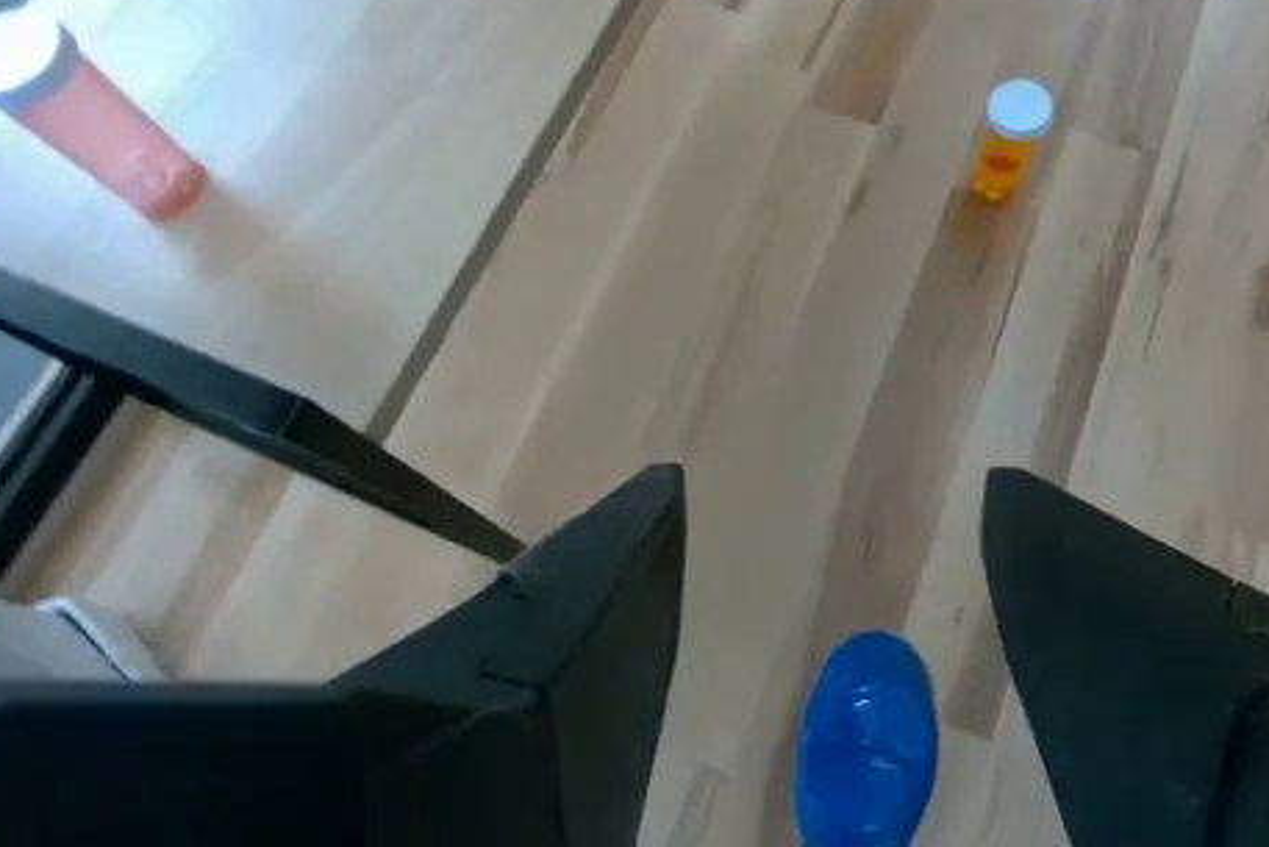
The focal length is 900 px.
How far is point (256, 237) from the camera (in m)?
0.266
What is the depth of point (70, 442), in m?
0.395
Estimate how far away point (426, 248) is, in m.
0.261
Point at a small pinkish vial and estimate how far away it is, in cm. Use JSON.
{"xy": [20, 68], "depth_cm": 21.5}
